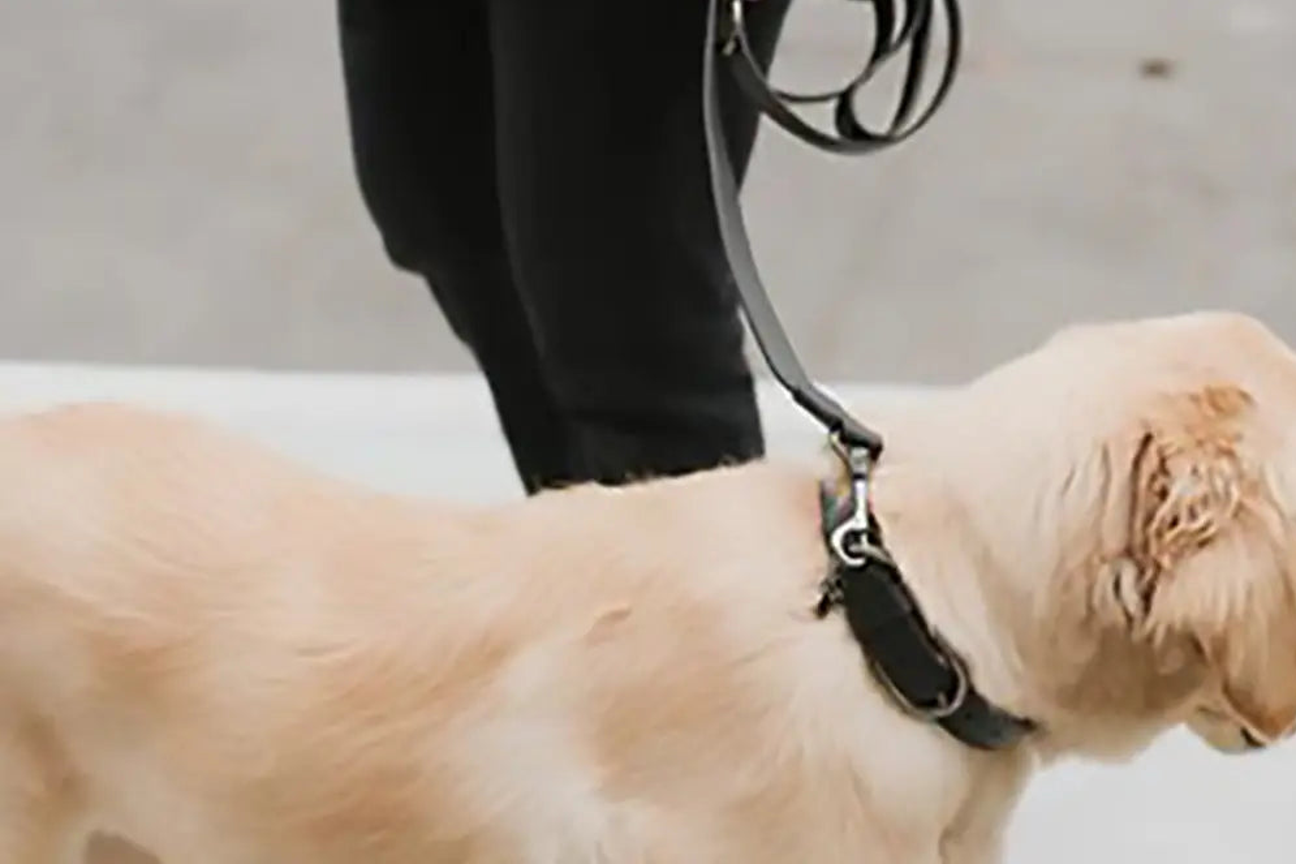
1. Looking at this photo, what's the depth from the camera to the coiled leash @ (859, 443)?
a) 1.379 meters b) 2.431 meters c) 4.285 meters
b
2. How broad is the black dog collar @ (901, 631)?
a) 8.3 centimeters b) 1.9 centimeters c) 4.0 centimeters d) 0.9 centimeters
c
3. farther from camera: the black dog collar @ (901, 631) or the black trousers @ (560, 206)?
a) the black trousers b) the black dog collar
a
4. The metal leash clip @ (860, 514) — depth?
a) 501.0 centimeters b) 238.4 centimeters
b
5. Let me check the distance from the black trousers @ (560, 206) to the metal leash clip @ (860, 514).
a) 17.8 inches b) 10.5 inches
a
